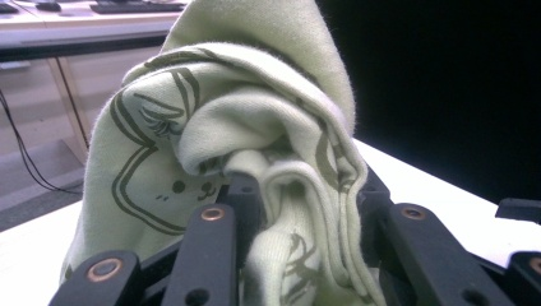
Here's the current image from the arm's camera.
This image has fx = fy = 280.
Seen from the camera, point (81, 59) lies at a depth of 116 cm.
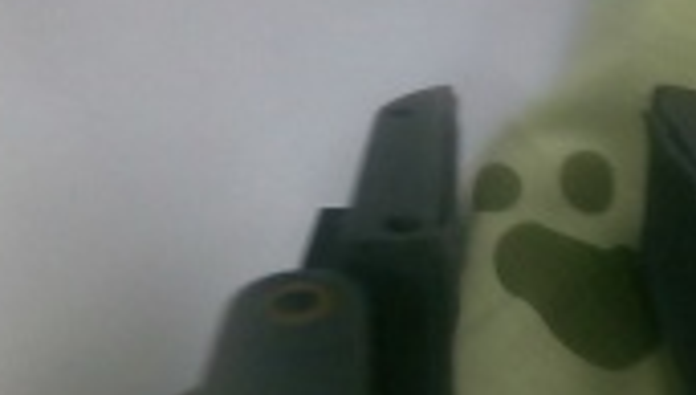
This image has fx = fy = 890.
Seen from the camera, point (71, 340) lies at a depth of 12 cm.
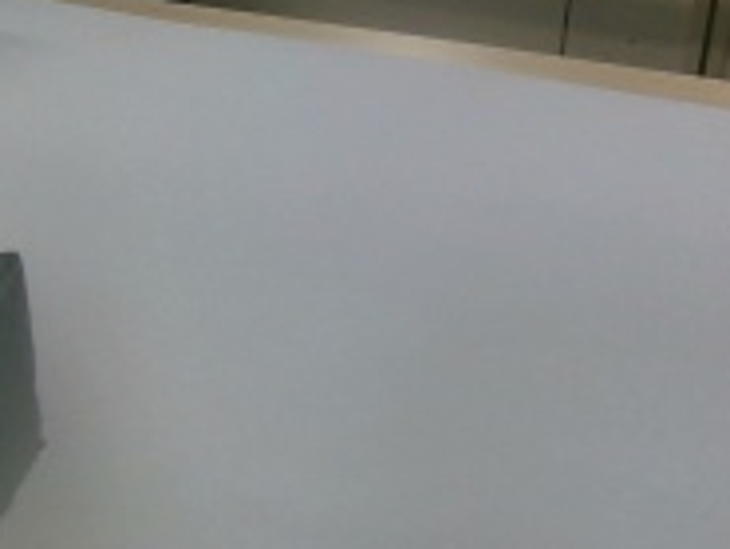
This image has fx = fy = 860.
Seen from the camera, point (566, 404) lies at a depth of 24 cm.
